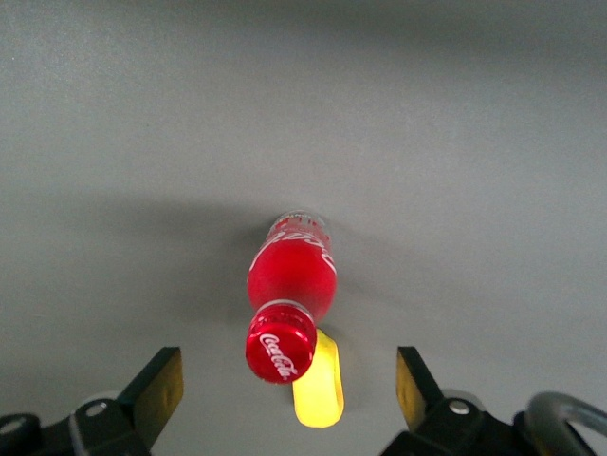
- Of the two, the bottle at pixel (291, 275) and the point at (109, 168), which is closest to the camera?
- the bottle at pixel (291, 275)
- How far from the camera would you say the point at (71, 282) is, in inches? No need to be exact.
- 12 in
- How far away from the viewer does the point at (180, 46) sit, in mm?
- 275 mm
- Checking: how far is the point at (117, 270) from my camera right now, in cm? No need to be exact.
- 31 cm
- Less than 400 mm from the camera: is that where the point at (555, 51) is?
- yep
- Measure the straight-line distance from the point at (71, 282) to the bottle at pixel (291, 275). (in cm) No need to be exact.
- 24 cm
